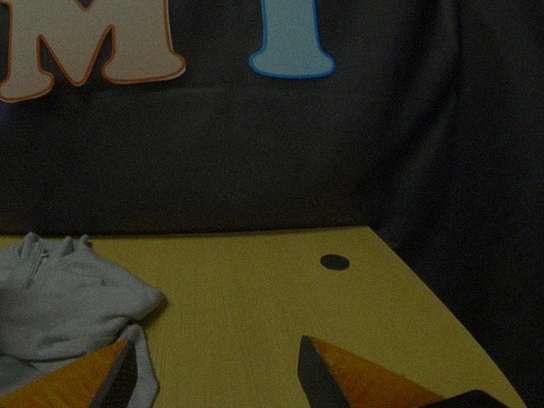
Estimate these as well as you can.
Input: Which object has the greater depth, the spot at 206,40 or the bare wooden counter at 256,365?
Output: the spot at 206,40
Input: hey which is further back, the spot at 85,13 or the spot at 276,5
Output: the spot at 276,5
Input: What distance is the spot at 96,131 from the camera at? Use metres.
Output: 0.530m
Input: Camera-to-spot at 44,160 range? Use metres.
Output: 0.521m
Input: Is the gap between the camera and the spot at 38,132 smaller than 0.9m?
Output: yes
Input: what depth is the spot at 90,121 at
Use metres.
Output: 0.519m
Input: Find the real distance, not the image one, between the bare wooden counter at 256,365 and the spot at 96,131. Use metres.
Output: 0.525m
